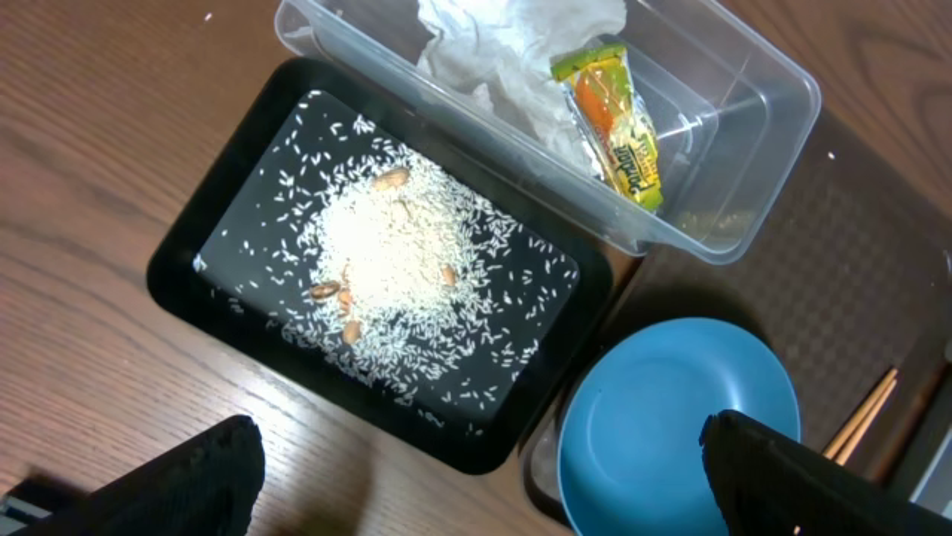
what sideways move puts the gripper in line with the black tray at pixel 197,298? Report lengths in inches. A rough figure will do.
left 8 inches
If the gripper moves 7 inches in the direction it points, is it still short of the white napkin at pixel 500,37, or not? Yes or no?
yes
gripper pushed 20 inches where it points... still short of the black tray at pixel 197,298? Yes or no?
no
